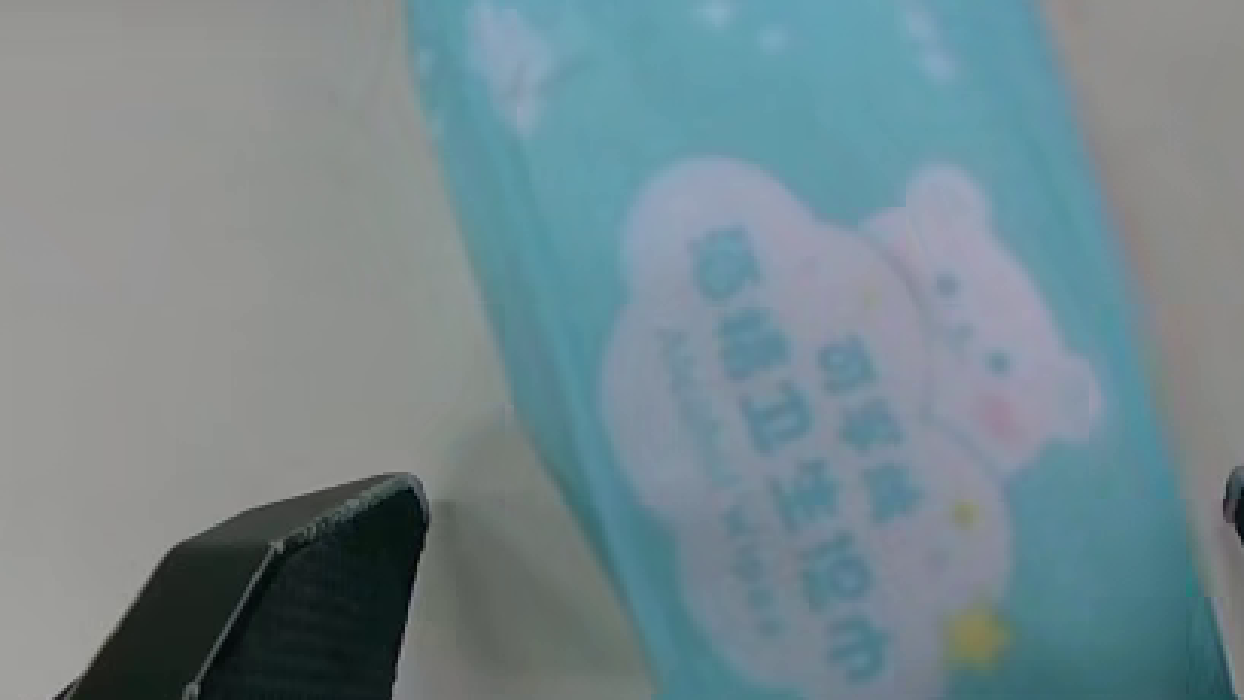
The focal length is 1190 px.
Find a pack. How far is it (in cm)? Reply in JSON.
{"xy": [837, 543], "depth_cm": 8.1}
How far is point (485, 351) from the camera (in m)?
0.103
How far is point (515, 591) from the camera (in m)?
0.102
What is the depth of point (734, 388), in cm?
8.1
